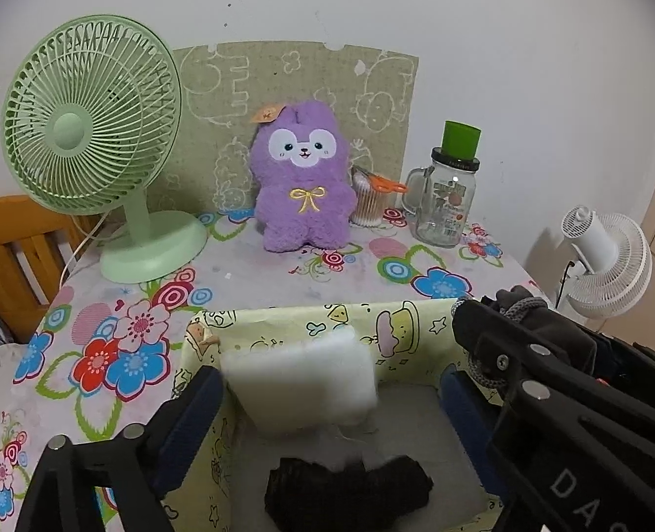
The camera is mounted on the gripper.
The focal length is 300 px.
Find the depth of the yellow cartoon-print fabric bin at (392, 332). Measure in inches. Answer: About 7.6 in
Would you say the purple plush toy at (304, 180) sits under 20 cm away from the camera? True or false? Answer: False
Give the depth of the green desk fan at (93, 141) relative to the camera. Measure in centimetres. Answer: About 19.6 cm
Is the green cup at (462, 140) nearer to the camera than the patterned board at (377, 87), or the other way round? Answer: The green cup
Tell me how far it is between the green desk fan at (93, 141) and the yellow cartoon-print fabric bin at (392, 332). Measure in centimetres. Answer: About 30.3 cm
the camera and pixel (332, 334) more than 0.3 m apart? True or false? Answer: False
